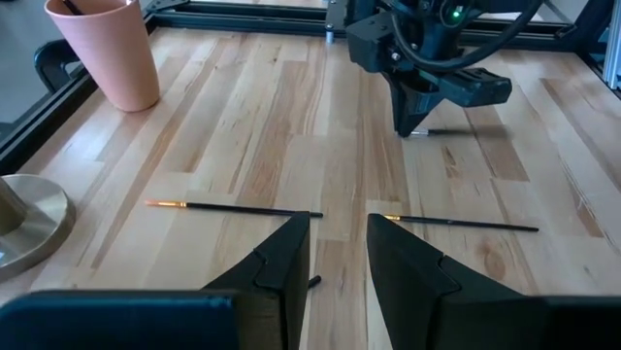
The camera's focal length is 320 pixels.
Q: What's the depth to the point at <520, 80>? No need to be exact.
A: The camera is separated from the point at <520, 80> by 47 cm.
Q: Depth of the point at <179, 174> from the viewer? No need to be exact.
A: The estimated depth of the point at <179, 174> from the camera is 33 cm.
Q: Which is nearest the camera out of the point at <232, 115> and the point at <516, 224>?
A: From the camera's viewpoint, the closer of the point at <232, 115> and the point at <516, 224> is the point at <516, 224>.
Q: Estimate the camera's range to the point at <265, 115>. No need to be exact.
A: In this image, the depth of the point at <265, 115> is roughly 40 cm.
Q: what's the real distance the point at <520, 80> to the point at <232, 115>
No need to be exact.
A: The actual distance between the point at <520, 80> and the point at <232, 115> is close to 43 cm.
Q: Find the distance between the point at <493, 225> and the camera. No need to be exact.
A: The z-distance from the camera to the point at <493, 225> is 29 cm.
